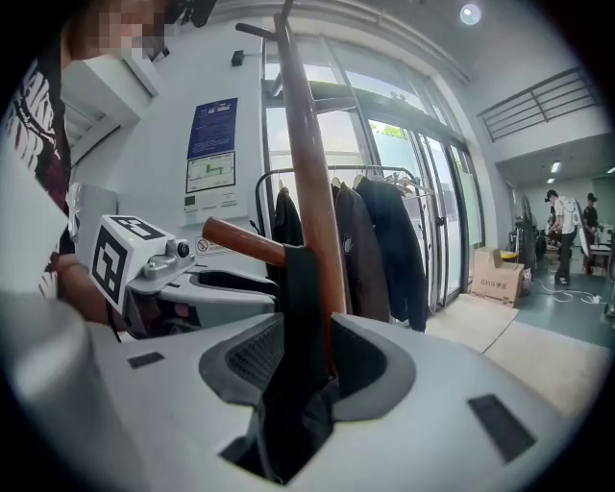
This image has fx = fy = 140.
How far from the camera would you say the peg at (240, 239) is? 3.7 inches
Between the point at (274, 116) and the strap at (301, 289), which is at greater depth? the point at (274, 116)
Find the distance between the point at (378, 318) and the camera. 20.4 inches
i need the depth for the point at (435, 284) 55.6 inches
